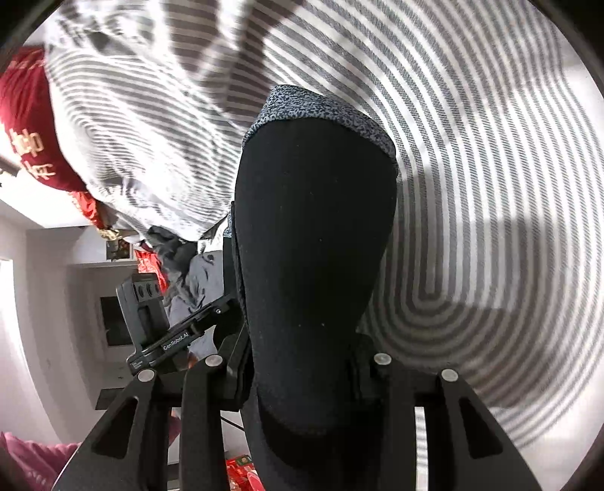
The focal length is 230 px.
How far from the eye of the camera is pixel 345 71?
154 millimetres

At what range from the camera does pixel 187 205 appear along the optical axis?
21.82 inches

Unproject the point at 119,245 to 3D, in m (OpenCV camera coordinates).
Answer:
(-2.662, -0.175, 2.740)

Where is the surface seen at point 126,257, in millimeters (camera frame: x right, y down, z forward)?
(-2624, 12, 2882)

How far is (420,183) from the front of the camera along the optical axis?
0.555ft

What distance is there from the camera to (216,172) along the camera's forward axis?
0.40 m

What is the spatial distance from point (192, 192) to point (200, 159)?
0.13 meters

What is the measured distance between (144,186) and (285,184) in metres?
0.68

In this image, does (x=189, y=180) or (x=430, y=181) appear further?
(x=189, y=180)

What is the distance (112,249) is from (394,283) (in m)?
3.82

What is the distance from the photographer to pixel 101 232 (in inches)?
41.56

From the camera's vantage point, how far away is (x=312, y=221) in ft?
0.25

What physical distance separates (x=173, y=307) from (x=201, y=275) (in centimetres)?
33.0

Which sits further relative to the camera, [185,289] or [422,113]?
[185,289]

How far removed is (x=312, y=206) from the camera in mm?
78

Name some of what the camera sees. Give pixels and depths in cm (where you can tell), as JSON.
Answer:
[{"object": "pants", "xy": [313, 227], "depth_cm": 7.7}, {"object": "grey-and-white striped bedspread", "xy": [491, 189], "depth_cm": 12.1}, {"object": "red cushion", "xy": [26, 125]}]

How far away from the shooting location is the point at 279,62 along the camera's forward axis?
0.524ft

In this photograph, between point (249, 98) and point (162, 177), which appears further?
point (162, 177)
